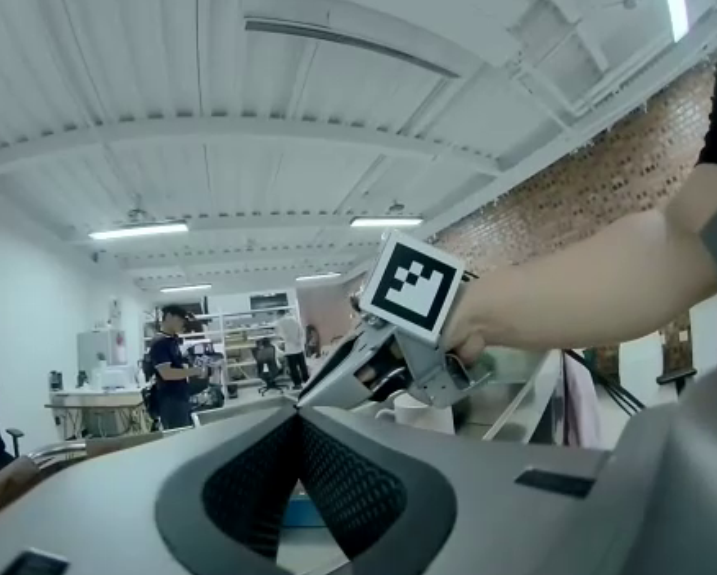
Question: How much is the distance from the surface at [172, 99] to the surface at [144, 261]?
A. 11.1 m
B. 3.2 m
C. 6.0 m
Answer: B

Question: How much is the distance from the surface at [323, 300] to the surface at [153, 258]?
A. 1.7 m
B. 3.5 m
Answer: B

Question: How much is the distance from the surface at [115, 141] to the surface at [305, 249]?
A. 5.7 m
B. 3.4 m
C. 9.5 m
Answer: B

